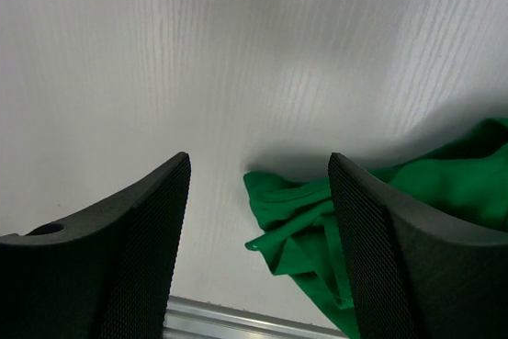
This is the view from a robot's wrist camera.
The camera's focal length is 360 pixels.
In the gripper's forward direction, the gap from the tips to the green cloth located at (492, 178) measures 0.6 in.
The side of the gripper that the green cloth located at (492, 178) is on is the right.
